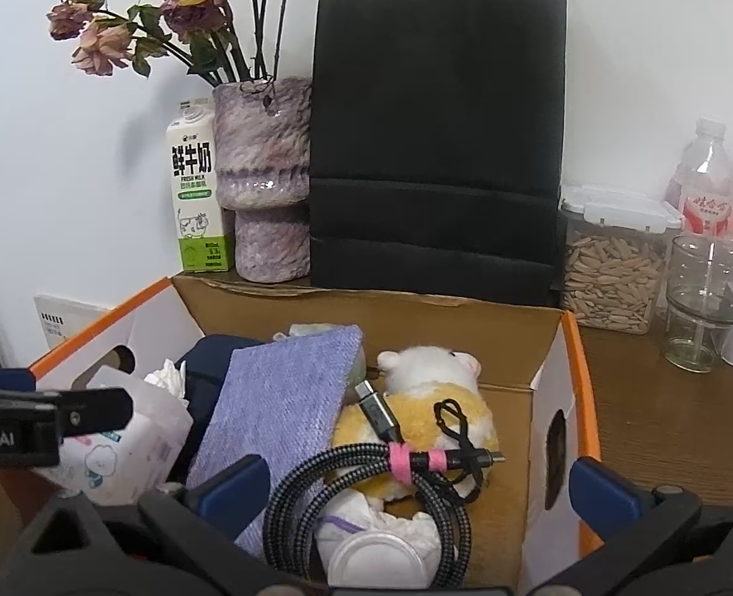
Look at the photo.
plush toy pixel:
421,399
the spot at pixel 511,275 to the spot at pixel 573,86 dist:
23.0 centimetres
the spot at pixel 642,498–the milk carton at 196,190 distance:
59.9 centimetres
